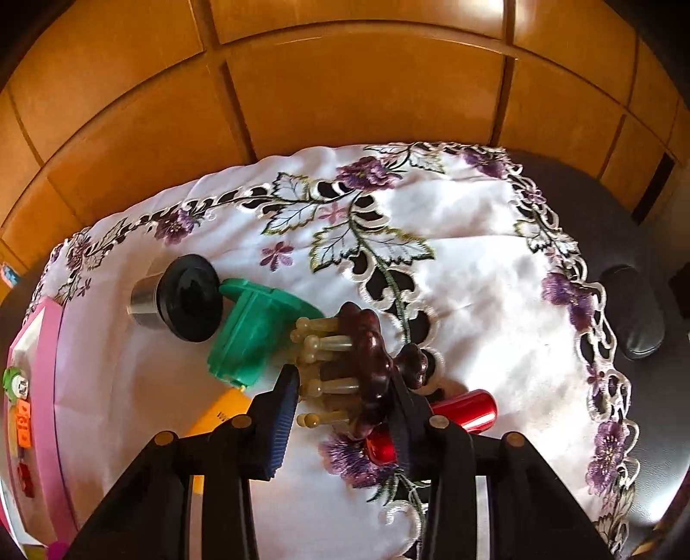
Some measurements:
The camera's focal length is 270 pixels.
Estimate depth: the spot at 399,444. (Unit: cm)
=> 8.0 cm
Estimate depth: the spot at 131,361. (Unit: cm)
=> 15.7 cm
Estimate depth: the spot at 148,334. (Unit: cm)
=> 17.0 cm
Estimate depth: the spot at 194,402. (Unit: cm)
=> 14.5 cm
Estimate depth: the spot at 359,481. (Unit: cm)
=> 11.6 cm
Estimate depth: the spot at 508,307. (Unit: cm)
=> 15.8 cm
